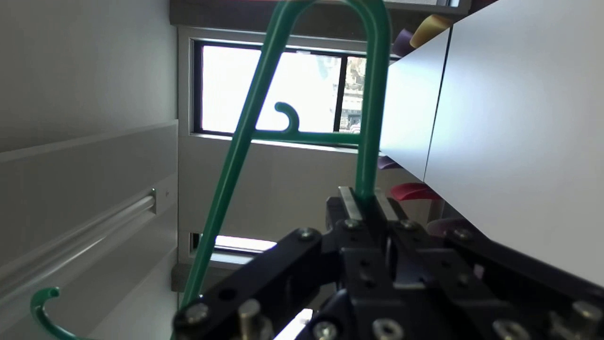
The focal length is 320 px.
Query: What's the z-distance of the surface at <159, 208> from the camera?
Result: Approximately 2.36 metres.
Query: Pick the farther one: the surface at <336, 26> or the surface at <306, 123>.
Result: The surface at <306, 123>.
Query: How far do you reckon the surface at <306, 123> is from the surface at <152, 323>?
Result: Approximately 2.68 metres.
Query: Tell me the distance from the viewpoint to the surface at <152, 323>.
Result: Approximately 3.35 metres.
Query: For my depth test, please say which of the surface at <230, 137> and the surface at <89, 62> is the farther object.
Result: The surface at <230, 137>.
